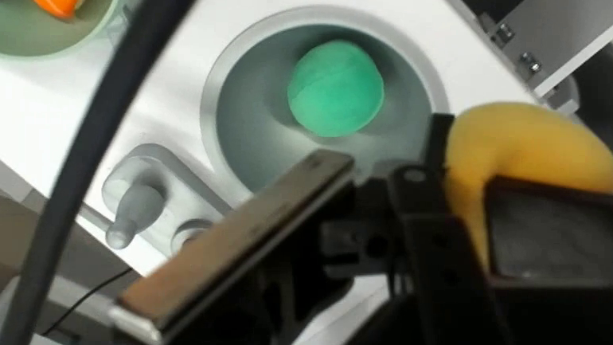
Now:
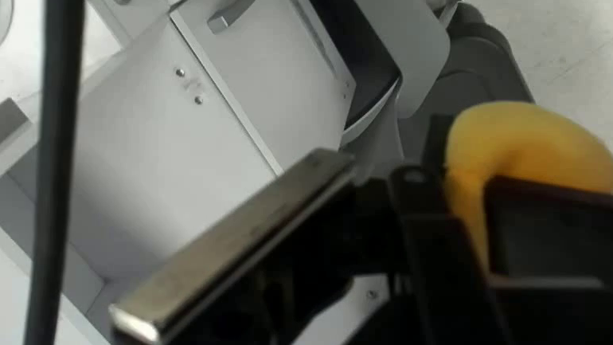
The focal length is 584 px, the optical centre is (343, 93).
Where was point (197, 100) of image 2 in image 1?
hidden
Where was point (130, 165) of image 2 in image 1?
hidden
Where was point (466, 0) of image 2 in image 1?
hidden
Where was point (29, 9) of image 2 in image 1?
hidden
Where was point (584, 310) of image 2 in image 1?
on the gripper
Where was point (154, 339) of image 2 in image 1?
on the gripper
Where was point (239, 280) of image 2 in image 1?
on the gripper
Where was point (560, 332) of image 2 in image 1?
on the gripper
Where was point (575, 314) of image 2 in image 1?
on the gripper
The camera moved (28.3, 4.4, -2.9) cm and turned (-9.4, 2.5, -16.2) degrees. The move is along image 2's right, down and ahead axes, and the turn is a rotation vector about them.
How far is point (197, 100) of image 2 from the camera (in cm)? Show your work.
Same point in image 1: hidden, so can't triangulate
Estimated depth ≈ 53.6 cm
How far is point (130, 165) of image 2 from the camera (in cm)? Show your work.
Same point in image 1: hidden, so can't triangulate
Estimated depth ≈ 58.0 cm
